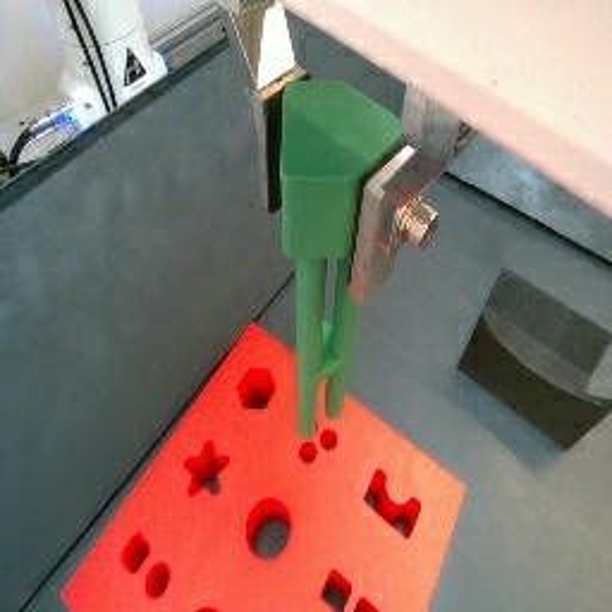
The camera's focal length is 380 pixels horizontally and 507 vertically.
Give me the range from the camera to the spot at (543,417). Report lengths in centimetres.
The depth is 36.9 cm.
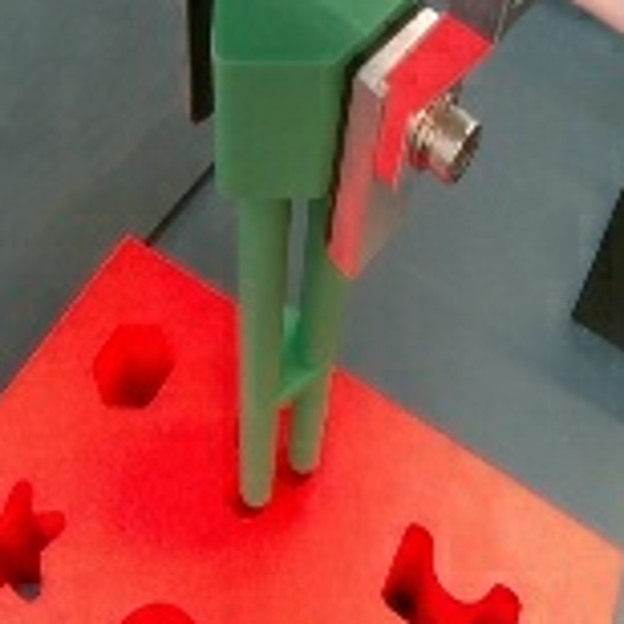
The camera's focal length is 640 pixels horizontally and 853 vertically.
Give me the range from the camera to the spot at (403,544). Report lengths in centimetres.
The depth is 24.1 cm.
